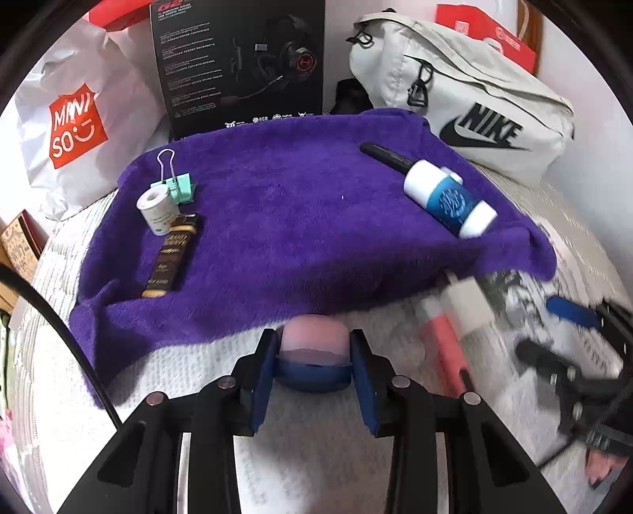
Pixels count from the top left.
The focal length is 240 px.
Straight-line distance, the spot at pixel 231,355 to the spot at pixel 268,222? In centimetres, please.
9.6 centimetres.

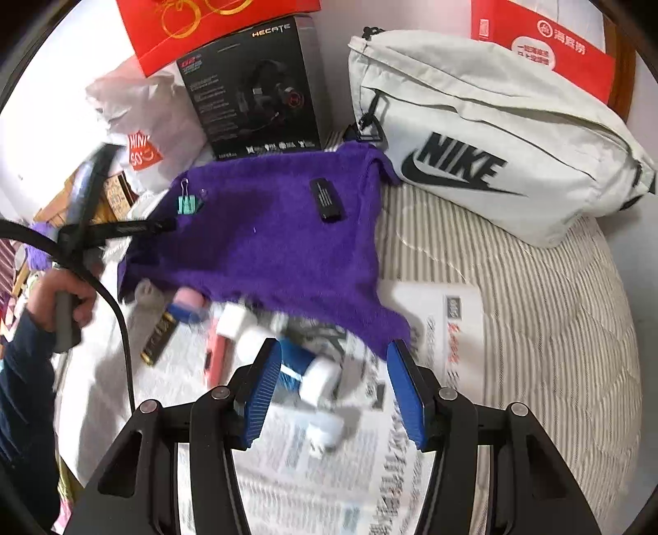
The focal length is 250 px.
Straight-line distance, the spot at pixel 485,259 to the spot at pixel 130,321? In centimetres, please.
43.0 centimetres.

